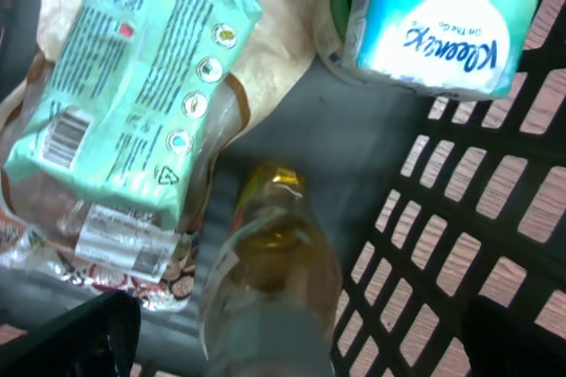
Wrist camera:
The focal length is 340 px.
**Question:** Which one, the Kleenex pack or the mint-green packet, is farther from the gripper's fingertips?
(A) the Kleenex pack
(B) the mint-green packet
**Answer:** B

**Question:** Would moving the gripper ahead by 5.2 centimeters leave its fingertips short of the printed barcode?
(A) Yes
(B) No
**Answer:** A

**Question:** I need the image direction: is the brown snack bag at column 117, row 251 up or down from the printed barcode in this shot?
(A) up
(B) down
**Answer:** B

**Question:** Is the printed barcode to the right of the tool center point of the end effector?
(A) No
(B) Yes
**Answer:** A

